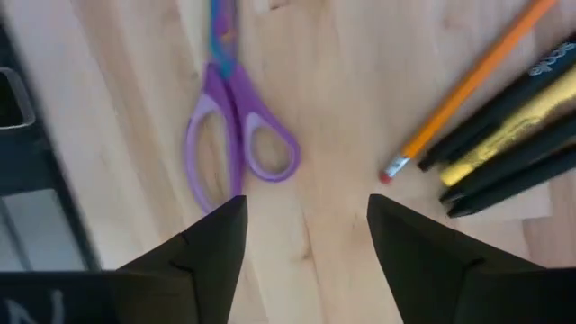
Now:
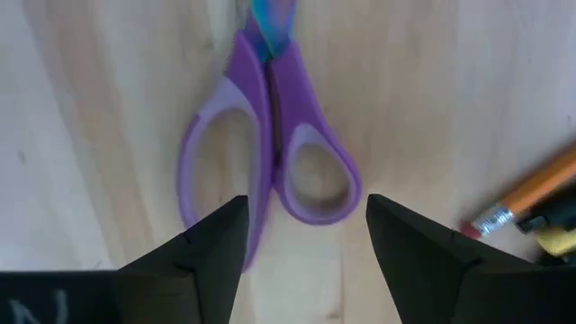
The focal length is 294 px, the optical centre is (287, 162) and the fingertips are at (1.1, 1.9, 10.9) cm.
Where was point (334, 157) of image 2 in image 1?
[276, 133]
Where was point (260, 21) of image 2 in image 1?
[217, 56]
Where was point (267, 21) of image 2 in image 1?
[221, 55]
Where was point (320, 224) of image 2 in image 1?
[279, 181]
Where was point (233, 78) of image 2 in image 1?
[207, 92]
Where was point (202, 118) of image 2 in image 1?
[193, 120]
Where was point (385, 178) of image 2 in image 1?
[316, 143]
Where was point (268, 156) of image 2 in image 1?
[234, 138]
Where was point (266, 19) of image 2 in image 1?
[221, 54]
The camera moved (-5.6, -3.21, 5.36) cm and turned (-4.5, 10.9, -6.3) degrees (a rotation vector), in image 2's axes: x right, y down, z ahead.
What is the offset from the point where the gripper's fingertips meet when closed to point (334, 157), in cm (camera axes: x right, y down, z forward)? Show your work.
Match in image 1: (276, 133)
Lens distortion: small
With the camera's turn undone = (276, 133) rotated by (4.5, -10.9, 6.3) degrees = (223, 104)
Parallax in x = 223 - 334 = -111 px
Pixels from centre = 223 - 287 = -64 px
Depth = (focal length * move right - pixels from centre * move ahead) / parallax = (294 * (-5.6) - (-64) * 5.36) / (-111) = (-1646.4 - (-343.04)) / (-111) = -1303.36 / (-111) = 11.7 cm
Right of the camera = (x - centre x) * depth / focal length = (334 - 287) * 11.7 / 294 = 1.9 cm
Down from the camera = (y - centre y) * depth / focal length = (157 - 162) * 11.7 / 294 = -0.2 cm
From the fingertips = (right, down, depth) - fingertips = (1.9, -0.2, 11.7) - (1.1, 1.9, 10.9) = (0.8, -2.1, 0.8) cm
Is that point where the fingertips would close? no
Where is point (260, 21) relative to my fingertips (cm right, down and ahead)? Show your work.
Match in image 1: (217, 56)
Lens distortion: small
With the camera's turn undone = (217, 56) rotated by (4.5, -10.9, 6.3) degrees = (166, 10)
Parallax in x = 166 - 260 = -94 px
Pixels from centre = 166 - 287 = -121 px
Depth = (focal length * move right - pixels from centre * move ahead) / parallax = (294 * (-5.6) - (-121) * 5.36) / (-94) = (-1646.4 - (-648.56)) / (-94) = -997.84 / (-94) = 10.6 cm
Right of the camera = (x - centre x) * depth / focal length = (260 - 287) * 10.6 / 294 = -1.0 cm
Down from the camera = (y - centre y) * depth / focal length = (21 - 162) * 10.6 / 294 = -5.1 cm
From the fingertips = (right, down, depth) - fingertips = (-1.0, -5.1, 10.6) - (1.1, 1.9, 10.9) = (-2.1, -7.0, -0.3) cm
Is that point where the fingertips would close? no
